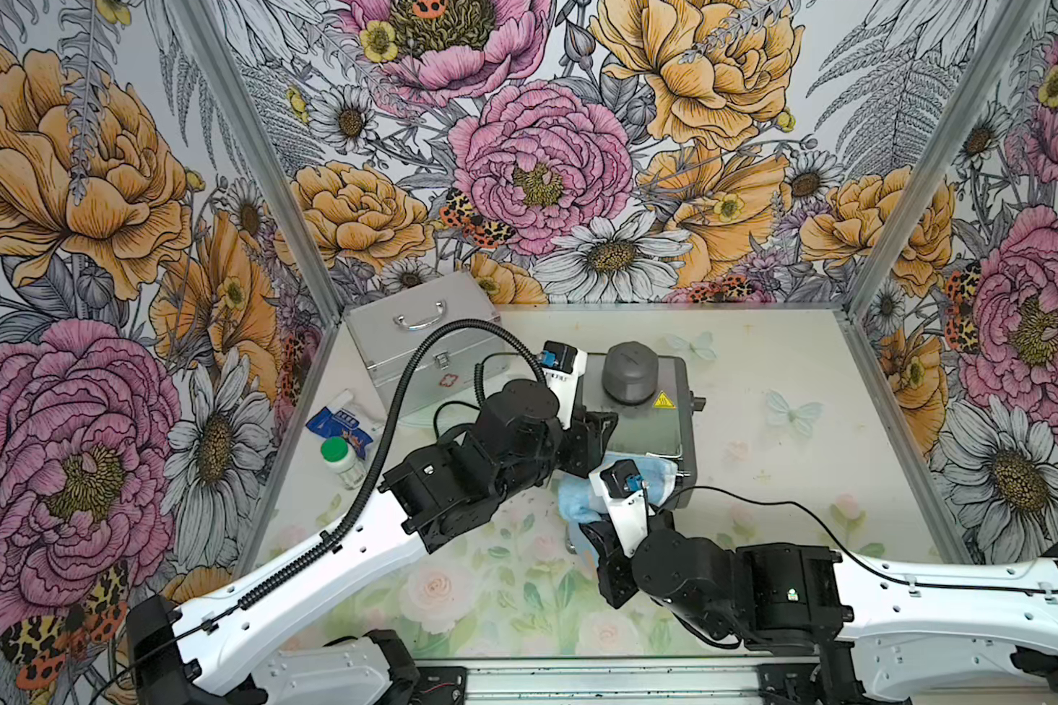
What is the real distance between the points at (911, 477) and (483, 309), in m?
0.83
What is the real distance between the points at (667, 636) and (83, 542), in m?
0.75
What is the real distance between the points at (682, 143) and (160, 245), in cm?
82.5
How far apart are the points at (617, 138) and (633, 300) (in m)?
0.40
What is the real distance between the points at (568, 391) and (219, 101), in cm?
76.3
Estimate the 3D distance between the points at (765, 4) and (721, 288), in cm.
56.9
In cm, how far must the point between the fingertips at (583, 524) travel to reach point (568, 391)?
17.1
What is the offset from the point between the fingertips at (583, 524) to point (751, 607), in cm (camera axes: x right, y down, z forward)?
14.3, 1.9, -17.6
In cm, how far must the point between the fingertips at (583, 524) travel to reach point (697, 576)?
23.7
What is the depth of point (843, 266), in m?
1.20
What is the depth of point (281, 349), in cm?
106.9
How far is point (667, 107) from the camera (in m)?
0.93
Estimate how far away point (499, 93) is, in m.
0.91
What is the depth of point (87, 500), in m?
0.64
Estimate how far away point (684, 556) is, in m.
0.45
